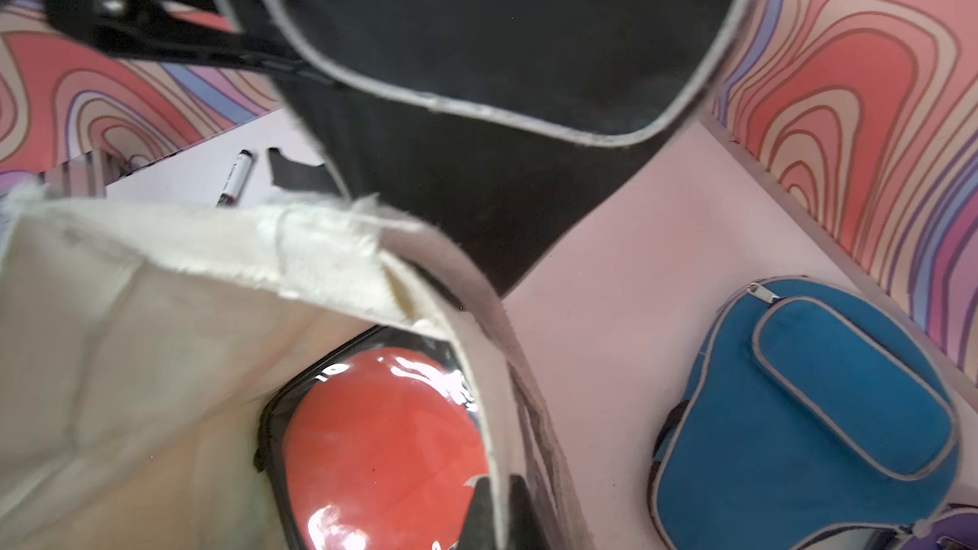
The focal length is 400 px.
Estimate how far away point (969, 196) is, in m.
0.344
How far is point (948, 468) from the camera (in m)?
0.318
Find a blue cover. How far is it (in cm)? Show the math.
Location: (797, 441)
Edges: (652, 459), (940, 374)
Span in the image = √((940 - 652)² + (459 - 374)²) = 300 px
Physical span ≈ 25.6 cm
Depth = focal length · physical span / span in the image = 400 · 25.6 / 300 = 34.1 cm
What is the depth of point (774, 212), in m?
0.454
